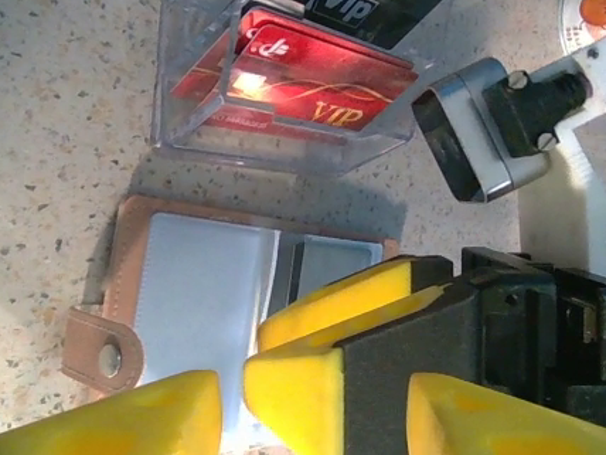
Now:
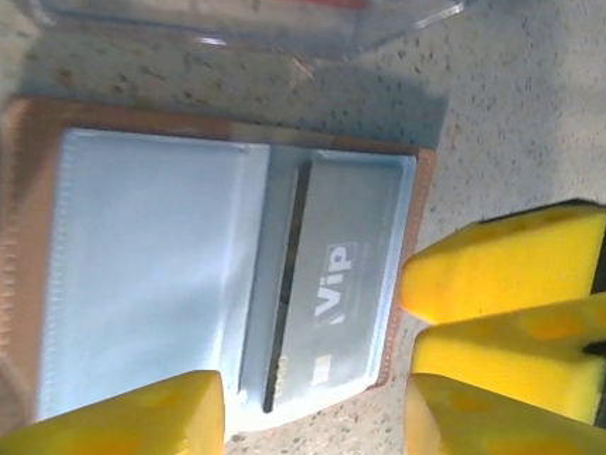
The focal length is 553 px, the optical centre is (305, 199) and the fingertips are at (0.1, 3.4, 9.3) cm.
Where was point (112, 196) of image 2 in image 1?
[180, 255]
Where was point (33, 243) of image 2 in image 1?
[130, 282]
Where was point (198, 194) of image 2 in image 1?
[232, 258]
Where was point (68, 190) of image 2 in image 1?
[152, 250]
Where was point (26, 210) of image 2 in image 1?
[128, 261]
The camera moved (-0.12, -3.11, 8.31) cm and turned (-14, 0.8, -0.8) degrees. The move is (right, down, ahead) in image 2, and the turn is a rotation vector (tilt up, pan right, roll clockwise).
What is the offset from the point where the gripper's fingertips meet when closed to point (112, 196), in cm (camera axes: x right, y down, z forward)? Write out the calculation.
In image 1: (180, 255)
Lens distortion: small
Without the rotation = (180, 255) rotated by (14, -0.8, 0.8) degrees = (171, 117)
Parallax in y = 117 − 196 = -79 px
Pixels from centre = 117 − 199 = -82 px
Depth = (focal length × move down − pixels from centre × move ahead) / parallax = (553 × (-3.11) − (-82) × 8.31) / (-79) = (-1719.83 − (-681.42)) / (-79) = -1038.41 / (-79) = 13.1 cm
Right of the camera = (x − centre x) × depth / focal length = (112 − 305) × 13.1 / 553 = -4.6 cm
Down from the camera = (y − centre y) × depth / focal length = (196 − 199) × 13.1 / 553 = -0.1 cm
From the fingertips = (right, down, depth) − fingertips = (-4.6, -0.1, 13.1) − (0.1, 3.4, 9.3) = (-4.7, -3.5, 3.8) cm
If I closed now, would that point be between the fingertips? no
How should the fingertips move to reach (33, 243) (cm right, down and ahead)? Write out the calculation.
In image 1: (130, 282)
Lens distortion: small
Without the rotation = (130, 282) rotated by (14, -0.8, 0.8) degrees = (122, 144)
Parallax in y = 144 − 243 = -99 px
Pixels from centre = 144 − 199 = -55 px
Depth = (focal length × move down − pixels from centre × move ahead) / parallax = (553 × (-3.11) − (-55) × 8.31) / (-99) = (-1719.83 − (-457.05)) / (-99) = -1262.78 / (-99) = 12.8 cm
Right of the camera = (x − centre x) × depth / focal length = (33 − 305) × 12.8 / 553 = -6.3 cm
Down from the camera = (y − centre y) × depth / focal length = (243 − 199) × 12.8 / 553 = 1.0 cm
From the fingertips = (right, down, depth) − fingertips = (-6.3, 1.0, 12.8) − (0.1, 3.4, 9.3) = (-6.4, -2.4, 3.5) cm
If I closed now, would that point be between the fingertips? no
